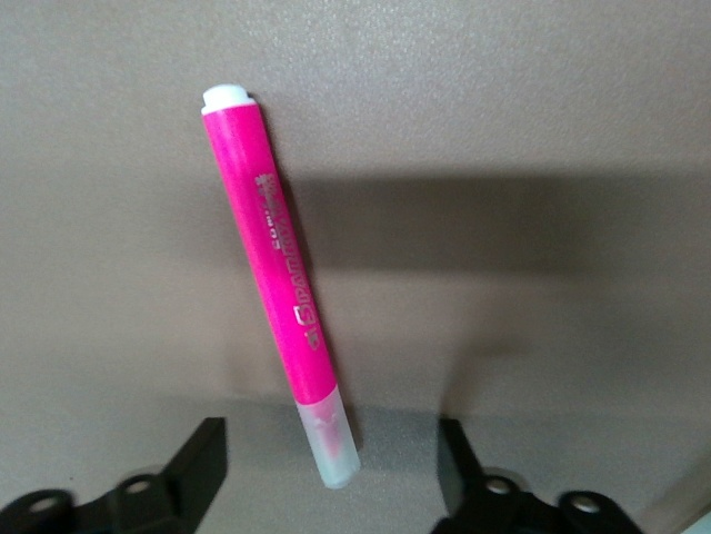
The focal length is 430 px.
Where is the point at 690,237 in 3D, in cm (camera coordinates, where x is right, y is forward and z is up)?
(9.3, 12.0, 1.0)

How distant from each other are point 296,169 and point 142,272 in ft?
0.219

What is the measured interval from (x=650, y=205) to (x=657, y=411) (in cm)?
6.9

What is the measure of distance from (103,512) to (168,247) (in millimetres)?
77

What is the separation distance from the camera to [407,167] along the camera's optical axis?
124 mm

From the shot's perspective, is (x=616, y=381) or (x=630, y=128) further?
(x=616, y=381)

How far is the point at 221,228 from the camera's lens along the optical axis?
139 millimetres

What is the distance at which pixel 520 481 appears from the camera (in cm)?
15.6

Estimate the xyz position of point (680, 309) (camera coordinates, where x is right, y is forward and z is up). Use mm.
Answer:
(96, 127, -11)

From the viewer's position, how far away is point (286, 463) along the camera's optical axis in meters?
0.169

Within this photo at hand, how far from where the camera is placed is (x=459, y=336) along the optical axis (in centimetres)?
14.0

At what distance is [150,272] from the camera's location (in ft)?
0.484

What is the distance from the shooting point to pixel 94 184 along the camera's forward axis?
0.139m

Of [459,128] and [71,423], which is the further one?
[71,423]

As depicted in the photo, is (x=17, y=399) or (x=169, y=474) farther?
(x=17, y=399)

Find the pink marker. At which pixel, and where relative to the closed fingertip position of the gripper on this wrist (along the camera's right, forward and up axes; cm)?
[279,279], offset (-1.4, -3.5, 6.0)

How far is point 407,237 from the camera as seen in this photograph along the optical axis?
0.430 feet
